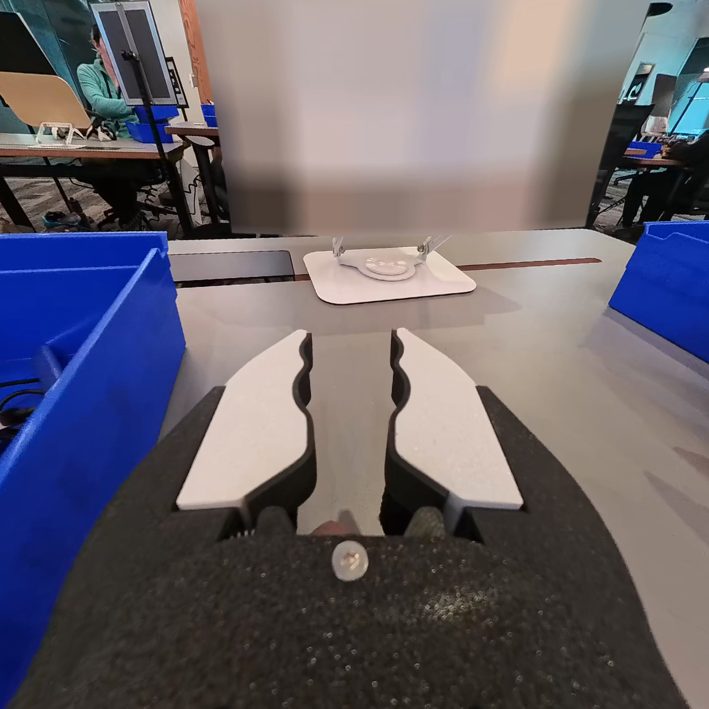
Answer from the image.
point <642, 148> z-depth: 97.8 inches
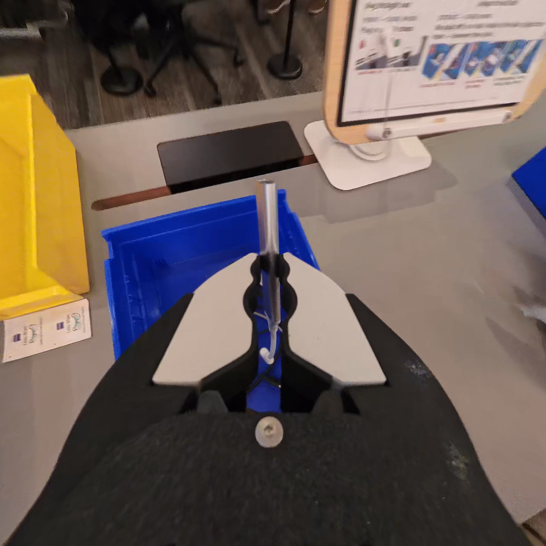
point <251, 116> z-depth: 17.9 inches
